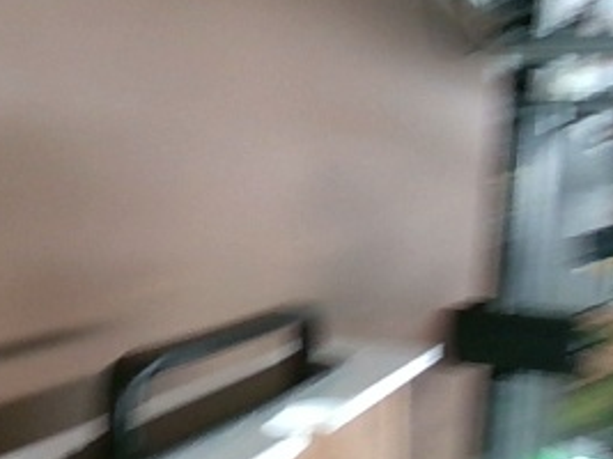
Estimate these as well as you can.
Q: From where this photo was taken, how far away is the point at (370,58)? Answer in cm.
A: approx. 91.8 cm
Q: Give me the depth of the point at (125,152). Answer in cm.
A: approx. 53.7 cm
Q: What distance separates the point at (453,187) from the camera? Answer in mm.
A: approx. 1256 mm
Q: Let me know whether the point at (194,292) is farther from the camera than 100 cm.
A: nope
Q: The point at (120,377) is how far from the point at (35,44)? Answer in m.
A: approx. 0.213 m
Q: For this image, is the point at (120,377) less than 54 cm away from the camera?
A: yep
